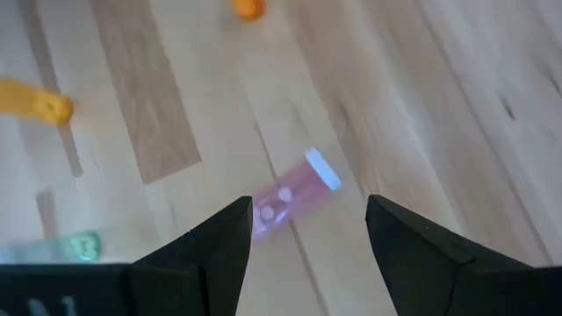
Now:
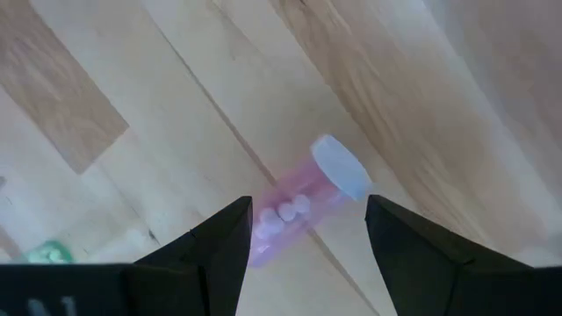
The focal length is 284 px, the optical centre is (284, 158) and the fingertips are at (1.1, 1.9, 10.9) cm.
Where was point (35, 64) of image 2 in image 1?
[153, 102]
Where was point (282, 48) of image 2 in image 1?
[324, 137]
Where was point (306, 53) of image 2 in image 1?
[339, 143]
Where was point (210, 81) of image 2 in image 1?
[271, 146]
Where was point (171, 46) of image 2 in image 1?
[254, 119]
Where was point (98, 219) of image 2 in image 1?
[141, 223]
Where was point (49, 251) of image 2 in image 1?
[87, 240]
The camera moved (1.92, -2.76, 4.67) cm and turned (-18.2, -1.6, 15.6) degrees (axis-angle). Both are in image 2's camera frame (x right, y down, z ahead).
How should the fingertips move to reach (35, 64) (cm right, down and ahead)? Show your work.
In image 1: (153, 102)
Lens distortion: small
Without the rotation = (153, 102) rotated by (18.2, 1.6, -15.6) degrees = (126, 43)
Parallax in x = 126 − 35 = 91 px
Pixels from centre = 126 − 284 = -158 px
Depth = (focal length × move right − pixels from centre × move ahead) ÷ parallax = (284 × 1.92 − (-158) × 4.67) ÷ 91 = (545.28 − (-737.86)) ÷ 91 = 1283.14 ÷ 91 = 14.1 cm
Right of the camera = (x − centre x) × depth ÷ focal length = (35 − 284) × 14.1 ÷ 284 = -12.4 cm
Down from the camera = (y − centre y) × depth ÷ focal length = (64 − 158) × 14.1 ÷ 284 = -4.7 cm
Offset = (right, down, depth) − fingertips = (-12.4, -4.7, 14.1) − (1.1, 1.9, 10.9) = (-13.5, -6.6, 3.2) cm
Between the fingers? no
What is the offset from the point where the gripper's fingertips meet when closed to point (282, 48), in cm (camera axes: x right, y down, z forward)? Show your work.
In image 1: (324, 137)
Lens distortion: small
Without the rotation = (324, 137) rotated by (18.2, 1.6, -15.6) degrees = (315, 29)
Parallax in x = 315 − 282 = 33 px
Pixels from centre = 315 − 284 = 31 px
Depth = (focal length × move right − pixels from centre × move ahead) ÷ parallax = (284 × 1.92 − 31 × 4.67) ÷ 33 = (545.28 − 144.77) ÷ 33 = 400.51 ÷ 33 = 12.1 cm
Right of the camera = (x − centre x) × depth ÷ focal length = (282 − 284) × 12.1 ÷ 284 = -0.1 cm
Down from the camera = (y − centre y) × depth ÷ focal length = (48 − 158) × 12.1 ÷ 284 = -4.7 cm
Offset = (right, down, depth) − fingertips = (-0.1, -4.7, 12.1) − (1.1, 1.9, 10.9) = (-1.2, -6.6, 1.2) cm
Between the fingers? no
